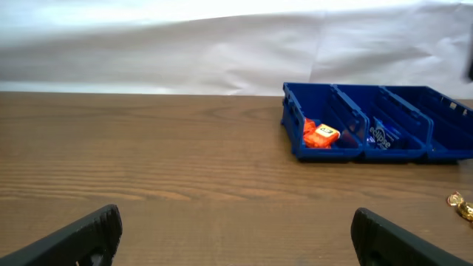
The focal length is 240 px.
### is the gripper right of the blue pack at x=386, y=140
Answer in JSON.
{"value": false}

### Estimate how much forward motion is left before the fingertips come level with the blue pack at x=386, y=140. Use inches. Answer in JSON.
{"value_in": 12.1}

